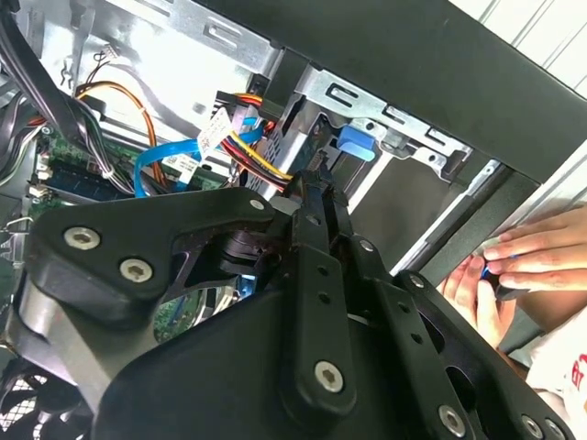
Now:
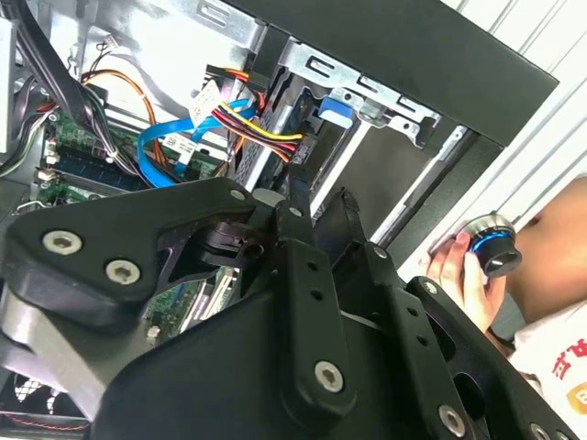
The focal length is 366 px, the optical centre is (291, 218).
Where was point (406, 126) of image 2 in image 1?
[432, 157]
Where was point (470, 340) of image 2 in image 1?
on the gripper
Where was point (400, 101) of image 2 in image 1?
[429, 133]
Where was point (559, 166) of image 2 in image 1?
[576, 187]
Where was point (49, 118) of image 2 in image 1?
[41, 131]
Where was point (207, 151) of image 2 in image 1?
[210, 167]
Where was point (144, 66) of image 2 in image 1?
[144, 78]
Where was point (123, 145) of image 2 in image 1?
[119, 163]
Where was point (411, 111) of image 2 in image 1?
[440, 144]
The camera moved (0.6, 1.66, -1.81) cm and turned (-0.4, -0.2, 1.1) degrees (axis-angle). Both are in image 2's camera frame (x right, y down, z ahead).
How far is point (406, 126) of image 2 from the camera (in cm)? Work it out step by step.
In image 1: (432, 157)
Lens distortion: small
Without the rotation = (432, 157) rotated by (0.4, 0.2, -1.1) degrees = (432, 152)
Disparity in x = 432 − 406 = 26 px
Pixels from centre = 432 − 291 = 141 px
Depth = (focal length × move right − pixels from centre × move ahead) ÷ disparity = (366 × 0.6 − 141 × (-1.81)) ÷ 26 = (219.6 − (-255.21)) ÷ 26 = 474.81 ÷ 26 = 18.3 cm
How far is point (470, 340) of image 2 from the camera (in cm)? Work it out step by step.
In image 1: it moves with the camera, so can't triangulate
Depth by eye ≈ 9.8 cm
